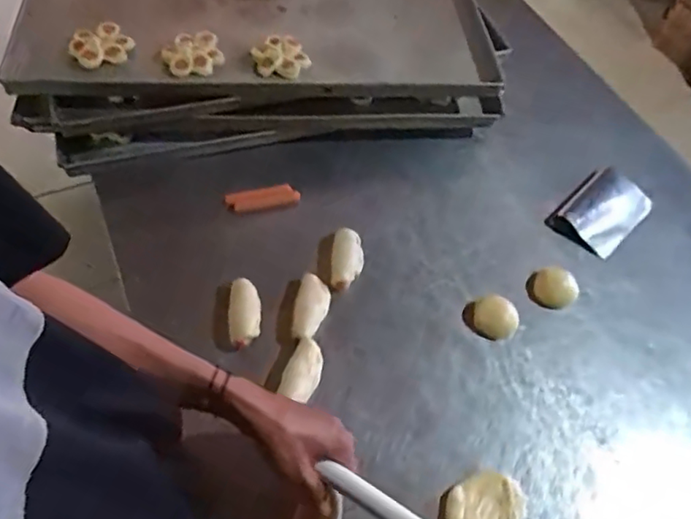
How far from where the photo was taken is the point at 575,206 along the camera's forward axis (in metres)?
0.862

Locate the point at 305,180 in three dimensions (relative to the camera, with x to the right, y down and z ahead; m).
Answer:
(-0.061, -0.121, 0.886)

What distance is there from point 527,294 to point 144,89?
2.023ft

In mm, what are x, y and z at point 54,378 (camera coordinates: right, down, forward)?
(-178, 73, 353)

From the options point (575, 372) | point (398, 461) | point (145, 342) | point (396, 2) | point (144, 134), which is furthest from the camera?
point (396, 2)

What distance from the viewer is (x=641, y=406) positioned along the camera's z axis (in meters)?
0.731

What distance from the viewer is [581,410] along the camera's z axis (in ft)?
2.351

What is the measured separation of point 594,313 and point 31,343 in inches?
28.21

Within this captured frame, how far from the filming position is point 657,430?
71.6cm

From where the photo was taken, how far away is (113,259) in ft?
2.704

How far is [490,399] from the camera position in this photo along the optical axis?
714mm

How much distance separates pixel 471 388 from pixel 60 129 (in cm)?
66.0

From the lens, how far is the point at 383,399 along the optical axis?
2.299ft

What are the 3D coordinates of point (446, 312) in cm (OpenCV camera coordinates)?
(13.7, 7.2, 77.9)

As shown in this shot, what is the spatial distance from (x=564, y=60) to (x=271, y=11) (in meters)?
0.592

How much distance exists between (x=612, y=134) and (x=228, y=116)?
63.4 centimetres

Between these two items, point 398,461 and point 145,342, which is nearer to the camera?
point 145,342

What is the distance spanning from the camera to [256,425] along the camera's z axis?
0.512m

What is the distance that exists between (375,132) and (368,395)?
41.3 cm

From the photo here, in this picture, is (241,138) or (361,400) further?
(241,138)

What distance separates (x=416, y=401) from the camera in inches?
27.61

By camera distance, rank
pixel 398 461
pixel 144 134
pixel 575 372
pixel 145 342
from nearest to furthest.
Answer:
pixel 145 342
pixel 398 461
pixel 575 372
pixel 144 134

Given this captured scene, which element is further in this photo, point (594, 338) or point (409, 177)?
point (409, 177)
